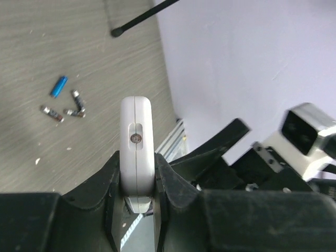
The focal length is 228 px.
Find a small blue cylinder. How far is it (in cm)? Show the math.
Pixel: (58, 86)
Opposite edges: (53, 97), (65, 75)
Size in the image = √((65 − 53)² + (97 − 75)²) = 25 px
True size ≈ 4.5 cm
Distance from the camera = focal length × true size ÷ size in the image = 228 × 4.5 ÷ 25 = 41.0 cm
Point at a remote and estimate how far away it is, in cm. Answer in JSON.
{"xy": [136, 137], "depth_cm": 11.5}
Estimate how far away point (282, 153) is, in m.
0.257
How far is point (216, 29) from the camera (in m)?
0.648
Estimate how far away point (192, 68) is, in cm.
73.2
